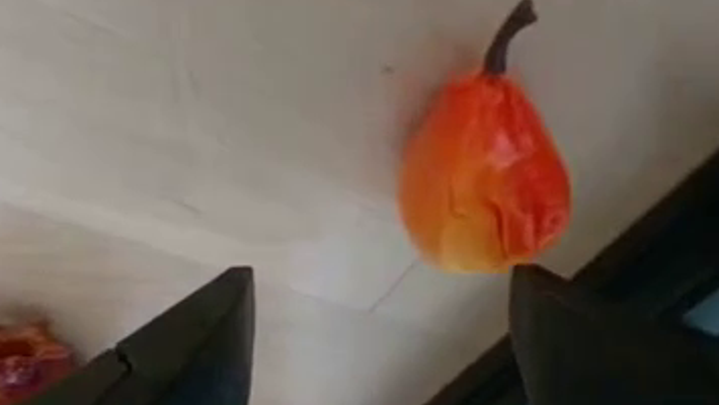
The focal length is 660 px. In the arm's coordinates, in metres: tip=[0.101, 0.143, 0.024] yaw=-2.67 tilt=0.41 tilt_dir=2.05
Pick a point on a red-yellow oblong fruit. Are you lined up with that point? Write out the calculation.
Red-yellow oblong fruit: pixel (483, 175)
Spot straight below the gripper: (371, 181)
Gap right in the picture ≈ 0.015 m
Gap up in the picture ≈ 0.017 m
Picture right, in the arm's axes = (cos(yaw), sin(yaw)) = (cos(-2.67), sin(-2.67)) = (-0.891, -0.454)
Picture up, in the arm's axes = (-sin(yaw), cos(yaw)) = (0.454, -0.891)
Move = gap right * picture right + gap up * picture up = 0.015 * (-0.891, -0.454) + 0.017 * (0.454, -0.891) = (-0.006, -0.022) m
New position = tip + move = (0.101, 0.143) + (-0.006, -0.022) = (0.095, 0.121) m
Length of the move = sqrt((-0.006)^2 + (-0.022)^2) = 0.023 m
Lined up (within 0.02 m)? 0.023 >= 0.02, so no
